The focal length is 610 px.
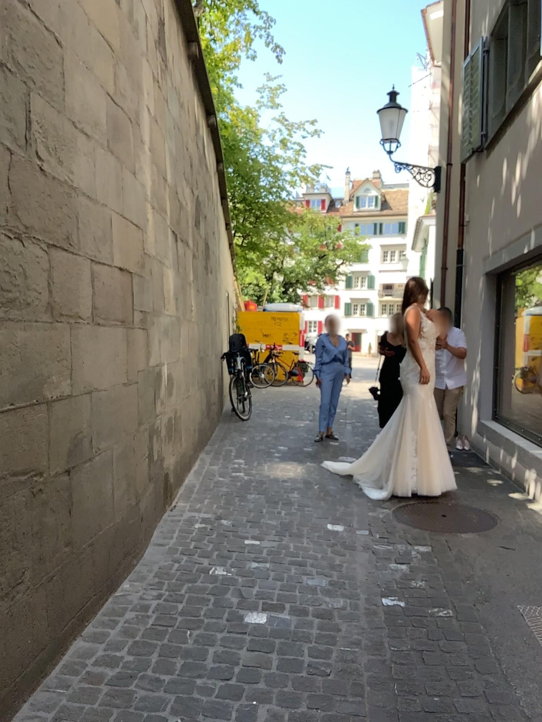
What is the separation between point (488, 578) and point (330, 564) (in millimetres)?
845

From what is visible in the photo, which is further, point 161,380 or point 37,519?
point 161,380

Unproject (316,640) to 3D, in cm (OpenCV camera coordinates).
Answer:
(19, 120, 259)

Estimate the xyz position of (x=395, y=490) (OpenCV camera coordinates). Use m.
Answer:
(0.99, 1.06, 4.86)

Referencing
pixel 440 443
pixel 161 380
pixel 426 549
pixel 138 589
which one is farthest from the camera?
pixel 440 443

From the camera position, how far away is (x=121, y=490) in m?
3.13

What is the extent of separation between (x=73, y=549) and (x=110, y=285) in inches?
49.7

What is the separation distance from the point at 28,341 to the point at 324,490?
10.8 ft

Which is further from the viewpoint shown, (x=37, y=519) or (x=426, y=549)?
(x=426, y=549)

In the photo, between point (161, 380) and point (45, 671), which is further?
point (161, 380)

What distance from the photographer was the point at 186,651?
8.00 ft

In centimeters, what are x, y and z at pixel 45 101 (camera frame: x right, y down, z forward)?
(-88, -99, 234)

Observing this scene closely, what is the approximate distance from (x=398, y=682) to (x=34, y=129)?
8.17 feet

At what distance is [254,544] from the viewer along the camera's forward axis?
11.9 feet

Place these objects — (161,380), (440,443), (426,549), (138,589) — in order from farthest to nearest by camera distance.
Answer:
(440,443) → (161,380) → (426,549) → (138,589)

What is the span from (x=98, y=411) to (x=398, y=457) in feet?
9.20

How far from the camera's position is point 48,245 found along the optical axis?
233 cm

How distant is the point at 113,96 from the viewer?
3145 millimetres

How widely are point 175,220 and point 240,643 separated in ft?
10.6

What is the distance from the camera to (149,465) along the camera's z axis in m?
3.77

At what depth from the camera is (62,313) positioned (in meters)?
2.44

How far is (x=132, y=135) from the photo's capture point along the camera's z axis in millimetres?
3469

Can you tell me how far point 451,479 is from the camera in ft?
16.0
